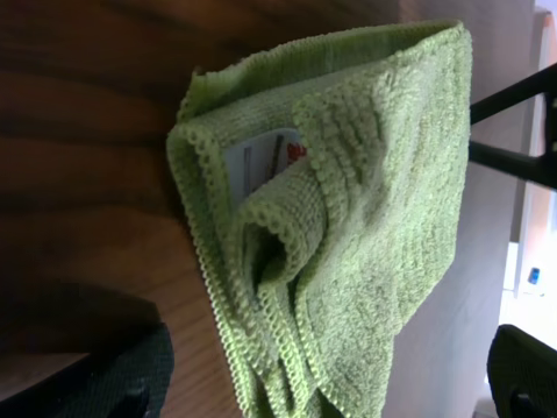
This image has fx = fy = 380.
(1) Does the small white tag seen at [262, 155] appear on the right-hand side relative to the gripper? Format: JSON
Solution: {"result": false}
(2) Please report the up or down distance, in the wrist camera image, between the gripper's pointing line and the small white tag seen at [262, 155]. Answer in centimeters. A rough figure will do. Format: JSON Count down as positive.
Solution: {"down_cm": -4}
(3) what depth is the small white tag seen at [262, 155] at
Answer in centimeters. A rough figure will do. Format: JSON
Solution: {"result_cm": 9}
(4) What left/right and up/down correction puts the cloth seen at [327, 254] dead ahead of the jaws in centimeters? A rough figure will do. Format: JSON Positive means right and down.
Solution: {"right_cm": 0, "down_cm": -2}
